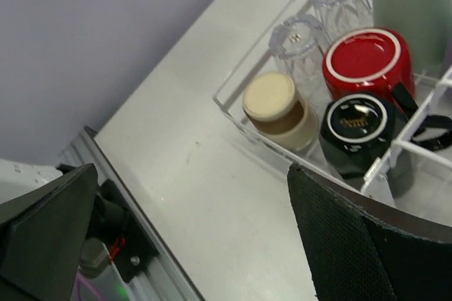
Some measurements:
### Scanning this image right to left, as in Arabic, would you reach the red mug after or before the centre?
before

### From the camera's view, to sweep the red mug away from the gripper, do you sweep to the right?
yes

